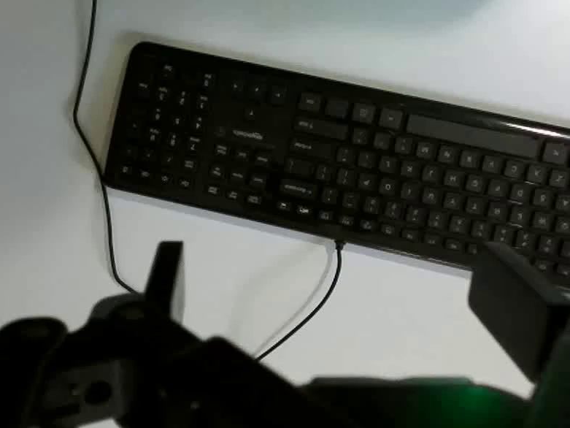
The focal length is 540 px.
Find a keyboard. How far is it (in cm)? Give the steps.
Position in the image: (393, 172)
Edge pixels: (354, 243), (387, 90)
Apparent size = sqrt((387 - 354)^2 + (243 - 90)^2) = 157 px
Real size ≈ 13.8 cm
Depth = focal length * real size / apparent size = 540 * 13.8 / 157 = 47.5 cm
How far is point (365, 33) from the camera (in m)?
0.479
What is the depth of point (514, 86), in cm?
46.9
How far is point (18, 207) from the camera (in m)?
0.531
